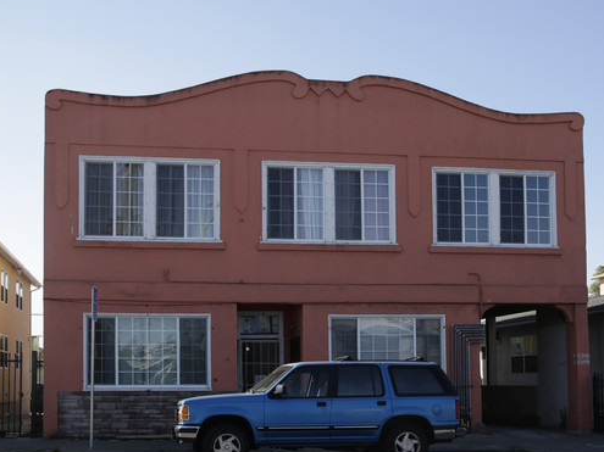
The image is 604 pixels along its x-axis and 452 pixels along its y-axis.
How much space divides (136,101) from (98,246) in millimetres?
3117

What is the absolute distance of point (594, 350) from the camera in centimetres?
2562

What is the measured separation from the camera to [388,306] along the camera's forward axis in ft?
66.8

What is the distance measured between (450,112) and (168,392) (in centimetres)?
859

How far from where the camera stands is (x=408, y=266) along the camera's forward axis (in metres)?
20.4

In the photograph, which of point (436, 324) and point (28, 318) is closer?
point (436, 324)

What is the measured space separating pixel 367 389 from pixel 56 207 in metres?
7.76

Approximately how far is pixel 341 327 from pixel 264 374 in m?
2.20

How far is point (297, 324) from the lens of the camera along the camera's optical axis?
2063 centimetres

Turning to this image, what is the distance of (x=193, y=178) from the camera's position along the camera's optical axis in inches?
786

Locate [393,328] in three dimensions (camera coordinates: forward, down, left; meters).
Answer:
(20.42, 2.19, -1.96)

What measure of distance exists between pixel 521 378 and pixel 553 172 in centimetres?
801

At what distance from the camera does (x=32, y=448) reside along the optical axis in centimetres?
1743

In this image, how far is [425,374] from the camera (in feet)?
51.4

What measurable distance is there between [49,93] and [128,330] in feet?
16.8

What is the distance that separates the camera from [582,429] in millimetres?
20814

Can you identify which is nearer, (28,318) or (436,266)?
(436,266)

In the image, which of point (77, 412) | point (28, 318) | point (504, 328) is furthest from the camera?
point (28, 318)

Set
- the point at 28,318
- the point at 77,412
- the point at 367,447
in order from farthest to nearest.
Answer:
the point at 28,318 → the point at 77,412 → the point at 367,447

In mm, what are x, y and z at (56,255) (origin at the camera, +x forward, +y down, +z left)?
(19204, 588, 4925)

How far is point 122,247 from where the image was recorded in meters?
19.4

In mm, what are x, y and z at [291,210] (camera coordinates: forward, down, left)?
(20241, -336, 232)

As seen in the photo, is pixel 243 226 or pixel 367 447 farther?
pixel 243 226
